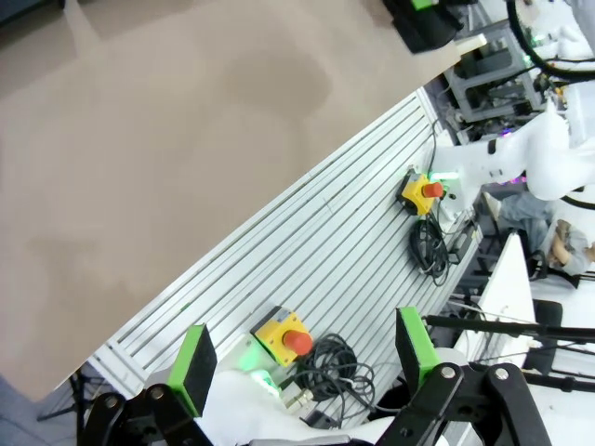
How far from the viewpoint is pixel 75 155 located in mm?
316

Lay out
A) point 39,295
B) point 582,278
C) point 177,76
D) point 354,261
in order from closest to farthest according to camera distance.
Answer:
point 39,295
point 177,76
point 354,261
point 582,278

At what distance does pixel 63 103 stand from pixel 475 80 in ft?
9.269

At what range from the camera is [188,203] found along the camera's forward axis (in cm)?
39.5

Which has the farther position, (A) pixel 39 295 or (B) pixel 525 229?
(B) pixel 525 229

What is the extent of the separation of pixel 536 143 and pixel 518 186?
6.547 feet

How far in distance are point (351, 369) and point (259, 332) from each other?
0.259m

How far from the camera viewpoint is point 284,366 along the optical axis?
589 millimetres

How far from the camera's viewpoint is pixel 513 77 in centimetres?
202.4

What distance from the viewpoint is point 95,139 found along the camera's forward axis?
0.328 meters

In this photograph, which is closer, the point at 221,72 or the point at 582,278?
the point at 221,72

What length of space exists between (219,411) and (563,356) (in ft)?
8.550

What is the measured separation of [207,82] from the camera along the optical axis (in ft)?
1.337

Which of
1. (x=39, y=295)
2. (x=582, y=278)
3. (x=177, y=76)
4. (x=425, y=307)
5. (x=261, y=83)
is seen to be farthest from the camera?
(x=582, y=278)

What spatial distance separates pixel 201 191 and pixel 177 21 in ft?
0.788

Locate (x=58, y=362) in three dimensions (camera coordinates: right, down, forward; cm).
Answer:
(-27.5, 15.4, 29.6)

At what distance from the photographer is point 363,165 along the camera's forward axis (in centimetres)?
76.0

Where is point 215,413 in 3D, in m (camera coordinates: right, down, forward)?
(-0.130, 0.288, 0.463)

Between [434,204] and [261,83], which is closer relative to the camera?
[261,83]

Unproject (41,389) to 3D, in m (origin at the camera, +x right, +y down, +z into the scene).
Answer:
(-0.299, 0.188, 0.278)

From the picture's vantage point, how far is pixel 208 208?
1.348ft

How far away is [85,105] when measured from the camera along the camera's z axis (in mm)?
319

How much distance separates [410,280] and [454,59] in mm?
629
